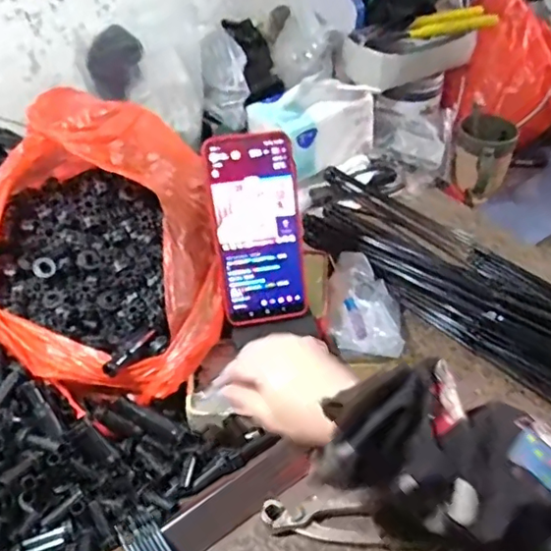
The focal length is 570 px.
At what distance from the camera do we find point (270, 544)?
0.433m

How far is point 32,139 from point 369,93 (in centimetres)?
42.5

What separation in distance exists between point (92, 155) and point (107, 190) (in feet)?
0.290

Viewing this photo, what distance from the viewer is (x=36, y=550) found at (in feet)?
1.379

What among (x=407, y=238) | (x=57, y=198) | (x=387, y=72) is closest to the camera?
(x=57, y=198)

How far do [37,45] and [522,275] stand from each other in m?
0.614

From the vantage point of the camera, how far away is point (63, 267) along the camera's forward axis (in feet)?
1.750

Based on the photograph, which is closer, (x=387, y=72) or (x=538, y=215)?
(x=387, y=72)

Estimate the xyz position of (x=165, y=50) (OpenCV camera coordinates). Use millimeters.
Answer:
(-126, -256, 693)

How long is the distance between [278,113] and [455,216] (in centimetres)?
26.8

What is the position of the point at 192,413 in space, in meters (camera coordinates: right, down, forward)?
(-0.072, 0.120, 0.487)

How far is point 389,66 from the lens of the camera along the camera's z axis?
2.587ft

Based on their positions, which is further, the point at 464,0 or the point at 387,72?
the point at 464,0

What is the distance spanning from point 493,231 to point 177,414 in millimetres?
457

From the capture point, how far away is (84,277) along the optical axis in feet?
1.775

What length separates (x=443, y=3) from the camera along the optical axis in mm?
941

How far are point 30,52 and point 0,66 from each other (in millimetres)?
38

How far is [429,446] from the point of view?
13.21 inches

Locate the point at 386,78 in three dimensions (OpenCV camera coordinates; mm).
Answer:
(150, -263, 797)

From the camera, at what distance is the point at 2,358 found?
47.7cm

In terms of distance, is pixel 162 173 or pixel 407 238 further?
pixel 407 238

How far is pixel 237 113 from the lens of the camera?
29.90 inches

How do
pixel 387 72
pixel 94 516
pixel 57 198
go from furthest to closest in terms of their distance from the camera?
pixel 387 72 → pixel 57 198 → pixel 94 516
